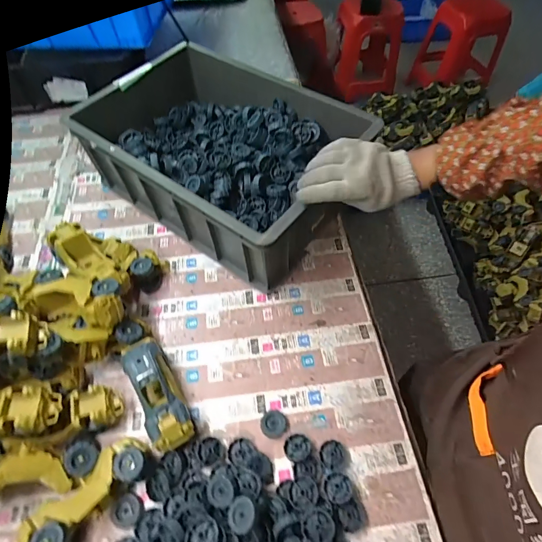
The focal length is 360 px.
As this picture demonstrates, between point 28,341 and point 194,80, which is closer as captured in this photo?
point 28,341

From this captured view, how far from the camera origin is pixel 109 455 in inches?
18.51

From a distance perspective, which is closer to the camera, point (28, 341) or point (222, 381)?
point (28, 341)

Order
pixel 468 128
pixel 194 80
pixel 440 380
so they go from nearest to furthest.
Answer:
pixel 468 128 < pixel 440 380 < pixel 194 80

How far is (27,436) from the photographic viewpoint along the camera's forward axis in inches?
18.91

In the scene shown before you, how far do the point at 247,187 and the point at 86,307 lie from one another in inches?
13.83

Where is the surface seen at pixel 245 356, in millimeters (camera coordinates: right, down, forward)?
(-43, 142, 590)

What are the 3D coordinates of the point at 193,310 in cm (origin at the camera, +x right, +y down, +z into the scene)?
(-14.0, 7.2, 64.2)

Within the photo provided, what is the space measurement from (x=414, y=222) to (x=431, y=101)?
0.504 meters

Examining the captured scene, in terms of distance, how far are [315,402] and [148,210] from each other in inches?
20.49

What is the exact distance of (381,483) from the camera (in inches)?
19.35

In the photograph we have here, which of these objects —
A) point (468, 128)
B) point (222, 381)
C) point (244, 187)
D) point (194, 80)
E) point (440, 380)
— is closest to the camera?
point (468, 128)

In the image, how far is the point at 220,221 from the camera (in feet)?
1.747

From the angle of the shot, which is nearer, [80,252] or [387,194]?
[387,194]

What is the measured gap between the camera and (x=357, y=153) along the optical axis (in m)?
0.499

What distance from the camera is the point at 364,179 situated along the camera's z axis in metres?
0.493

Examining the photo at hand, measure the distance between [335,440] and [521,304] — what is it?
890mm

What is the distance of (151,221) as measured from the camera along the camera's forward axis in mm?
752

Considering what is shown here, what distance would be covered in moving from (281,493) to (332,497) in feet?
0.220

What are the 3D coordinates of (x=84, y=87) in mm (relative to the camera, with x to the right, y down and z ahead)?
(-486, -478, 927)

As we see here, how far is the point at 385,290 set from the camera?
141.5 centimetres

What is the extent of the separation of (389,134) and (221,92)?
2.719 ft

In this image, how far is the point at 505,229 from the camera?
1253mm
